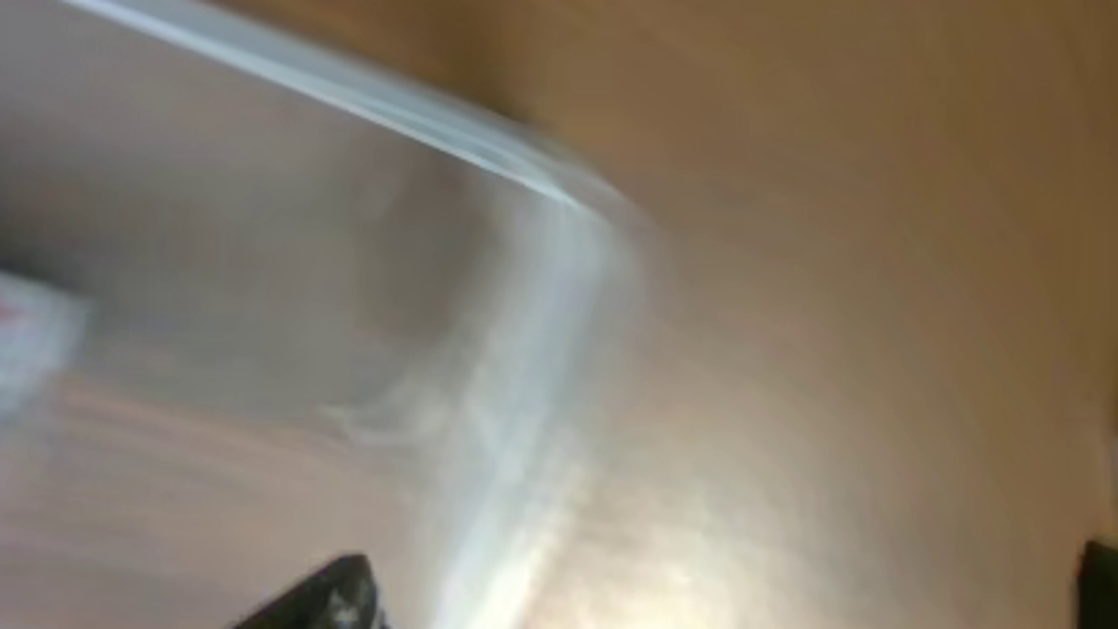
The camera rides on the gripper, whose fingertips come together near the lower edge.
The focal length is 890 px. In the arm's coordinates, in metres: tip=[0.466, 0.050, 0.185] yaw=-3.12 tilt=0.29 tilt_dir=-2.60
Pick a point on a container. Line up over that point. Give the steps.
Container: at (331, 248)
Where the gripper would land: (540, 218)
Error right in the picture ≈ -0.061 m
Error up in the picture ≈ -0.006 m
Picture right, in the arm's axes = (cos(yaw), sin(yaw)) = (cos(-3.12), sin(-3.12)) = (-1.000, -0.022)
Picture up, in the arm's axes = (-sin(yaw), cos(yaw)) = (0.022, -1.000)
Move = error right × picture right + error up × picture up = -0.061 × (-1.000, -0.022) + (-0.006) × (0.022, -1.000) = (0.061, 0.007) m
Goal = tip + move = (0.466, 0.050) + (0.061, 0.007) = (0.527, 0.057) m
Length of the move = √(0.061² + 0.007²) = 0.061 m
Lined up already (within 0.02 m)? 0.061 ≥ 0.02, so no
